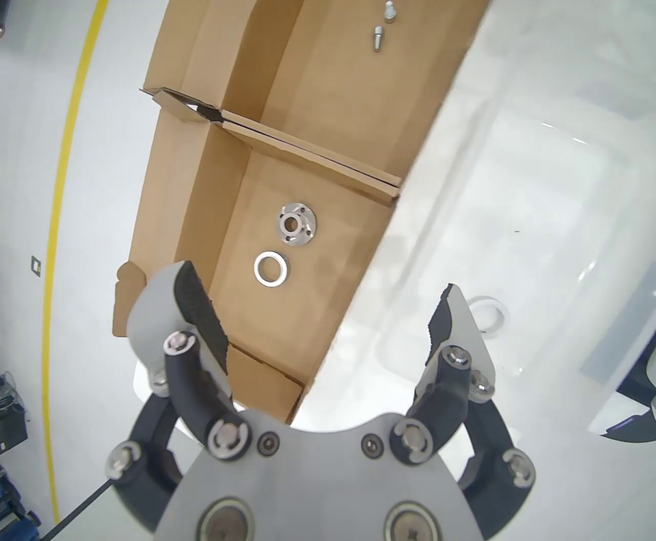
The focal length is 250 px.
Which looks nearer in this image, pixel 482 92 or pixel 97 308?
pixel 482 92

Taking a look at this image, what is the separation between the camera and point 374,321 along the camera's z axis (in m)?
0.324

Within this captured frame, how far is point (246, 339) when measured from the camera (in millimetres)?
380

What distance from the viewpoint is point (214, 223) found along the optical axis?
13.36 inches

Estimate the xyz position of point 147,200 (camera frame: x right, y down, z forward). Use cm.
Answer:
(-33.6, -14.4, 46.6)

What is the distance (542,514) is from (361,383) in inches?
13.76

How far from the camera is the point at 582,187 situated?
0.782 feet

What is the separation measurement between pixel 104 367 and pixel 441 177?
2.183 m

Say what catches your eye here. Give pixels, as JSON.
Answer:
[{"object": "tray ring", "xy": [493, 310]}]

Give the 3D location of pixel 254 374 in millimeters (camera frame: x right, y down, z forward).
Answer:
(-94, 146, 352)

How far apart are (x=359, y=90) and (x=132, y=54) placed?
154.8 cm

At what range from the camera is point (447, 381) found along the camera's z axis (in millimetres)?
75

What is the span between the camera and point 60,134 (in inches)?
50.65

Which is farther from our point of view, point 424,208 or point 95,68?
point 95,68

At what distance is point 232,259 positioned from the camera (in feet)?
1.201

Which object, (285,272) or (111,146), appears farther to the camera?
(111,146)

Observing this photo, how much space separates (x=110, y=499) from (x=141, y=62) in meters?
1.708

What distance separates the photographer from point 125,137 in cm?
119.7
